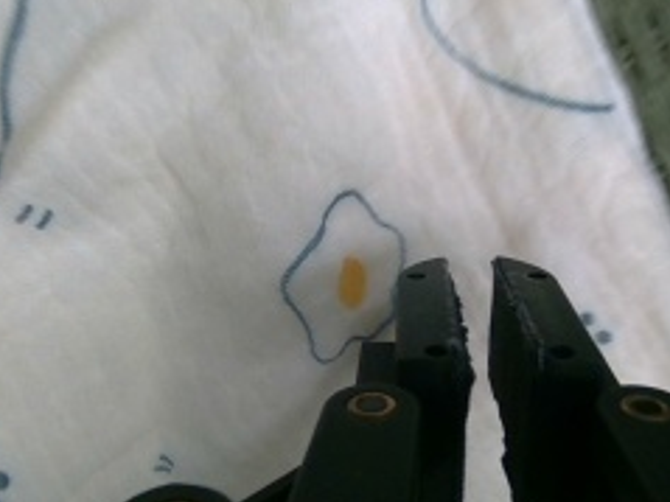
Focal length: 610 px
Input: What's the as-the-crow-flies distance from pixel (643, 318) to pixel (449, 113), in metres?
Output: Around 0.061 metres.
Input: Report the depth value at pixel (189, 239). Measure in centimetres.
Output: The depth is 10.4 centimetres.
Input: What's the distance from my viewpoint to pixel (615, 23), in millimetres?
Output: About 132 millimetres.
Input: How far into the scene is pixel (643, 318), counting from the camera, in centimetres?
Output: Approximately 12.3 centimetres.
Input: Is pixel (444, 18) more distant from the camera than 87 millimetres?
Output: Yes.
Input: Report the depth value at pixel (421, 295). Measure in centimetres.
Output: Depth: 9.2 centimetres.
